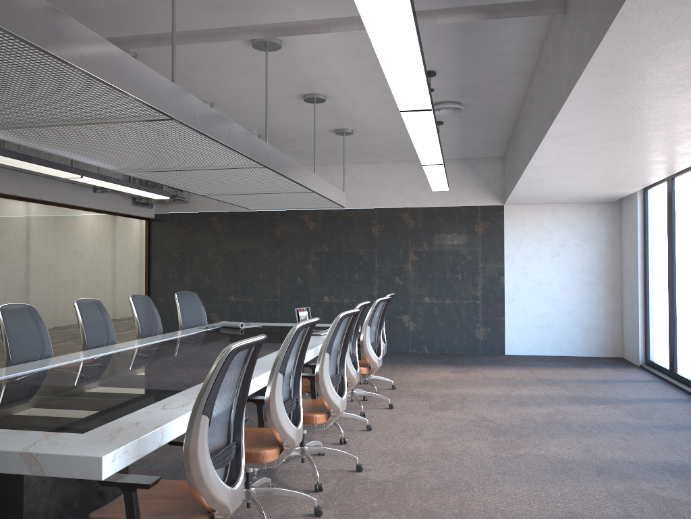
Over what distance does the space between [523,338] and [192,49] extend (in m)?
7.27

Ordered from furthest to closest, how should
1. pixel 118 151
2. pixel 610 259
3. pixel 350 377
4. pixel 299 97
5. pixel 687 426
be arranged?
pixel 610 259 → pixel 299 97 → pixel 687 426 → pixel 350 377 → pixel 118 151

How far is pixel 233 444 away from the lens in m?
2.55

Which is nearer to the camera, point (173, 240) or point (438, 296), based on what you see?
point (438, 296)

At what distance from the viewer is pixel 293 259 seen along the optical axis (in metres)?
10.9

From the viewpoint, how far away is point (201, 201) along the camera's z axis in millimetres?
11305

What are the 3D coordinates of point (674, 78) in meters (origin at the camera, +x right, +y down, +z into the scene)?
(1.91, -1.05, 3.48)

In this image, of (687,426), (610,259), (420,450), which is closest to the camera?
(420,450)

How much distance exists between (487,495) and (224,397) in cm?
210

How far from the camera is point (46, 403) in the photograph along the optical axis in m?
3.11

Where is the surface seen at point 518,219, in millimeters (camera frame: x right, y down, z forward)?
(2940, -670, 10164)

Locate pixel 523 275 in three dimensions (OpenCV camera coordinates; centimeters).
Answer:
(301, 27, 1013)

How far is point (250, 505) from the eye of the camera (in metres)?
3.65

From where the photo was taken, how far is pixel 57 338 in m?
8.91

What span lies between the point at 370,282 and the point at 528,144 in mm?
4915

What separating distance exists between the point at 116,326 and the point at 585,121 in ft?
28.2

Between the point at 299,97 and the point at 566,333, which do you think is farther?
the point at 566,333

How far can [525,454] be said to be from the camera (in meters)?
4.65

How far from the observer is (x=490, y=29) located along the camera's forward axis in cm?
478

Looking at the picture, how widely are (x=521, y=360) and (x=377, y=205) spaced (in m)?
3.58

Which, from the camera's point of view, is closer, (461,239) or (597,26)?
(597,26)

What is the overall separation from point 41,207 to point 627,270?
29.3 feet

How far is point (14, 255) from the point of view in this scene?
8.08 m
